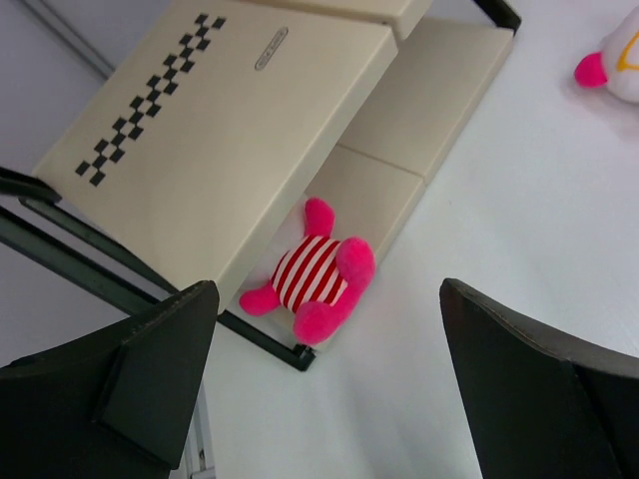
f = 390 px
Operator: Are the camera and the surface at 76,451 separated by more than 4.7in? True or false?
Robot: False.
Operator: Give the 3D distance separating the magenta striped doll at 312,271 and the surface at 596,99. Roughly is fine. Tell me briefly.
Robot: Straight line: 15in.
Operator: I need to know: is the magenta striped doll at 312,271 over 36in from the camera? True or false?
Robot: False.
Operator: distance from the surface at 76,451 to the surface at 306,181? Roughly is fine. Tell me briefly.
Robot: About 8in apart.
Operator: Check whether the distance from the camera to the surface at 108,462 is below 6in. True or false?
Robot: True.
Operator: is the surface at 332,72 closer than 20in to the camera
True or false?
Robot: True.
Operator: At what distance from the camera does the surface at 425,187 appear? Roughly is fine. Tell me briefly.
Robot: Approximately 18in.
